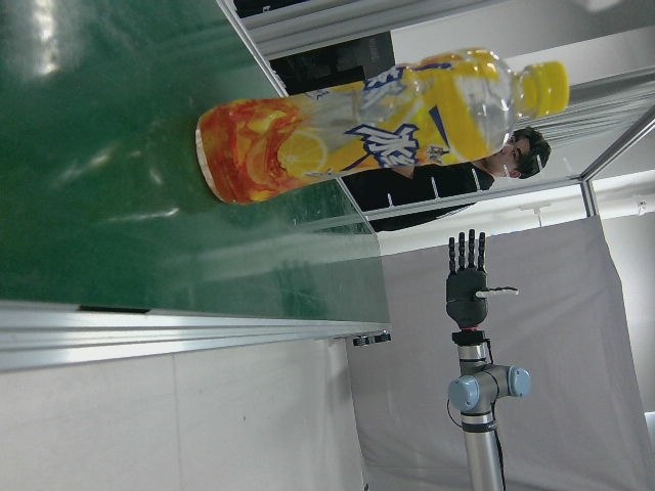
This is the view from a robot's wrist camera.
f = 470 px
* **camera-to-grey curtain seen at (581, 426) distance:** 152.4 cm
